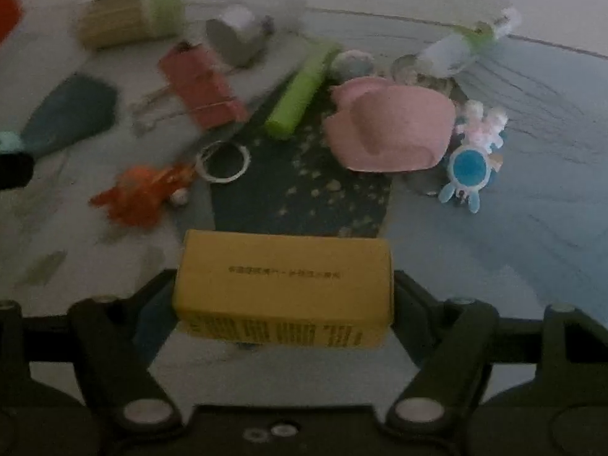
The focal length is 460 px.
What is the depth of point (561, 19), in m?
0.329
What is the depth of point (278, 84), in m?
0.292
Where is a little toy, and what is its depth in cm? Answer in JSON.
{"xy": [472, 166], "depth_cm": 22.8}
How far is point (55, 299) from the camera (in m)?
0.216
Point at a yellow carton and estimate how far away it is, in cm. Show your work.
Pixel: (255, 289)
Edge pixels: (175, 284), (392, 295)
Apparent size = √((392 - 175)² + (295 - 284)²) = 217 px
True size ≈ 6.3 cm
Distance = focal length × true size / apparent size = 460 × 6.3 / 217 = 13.4 cm
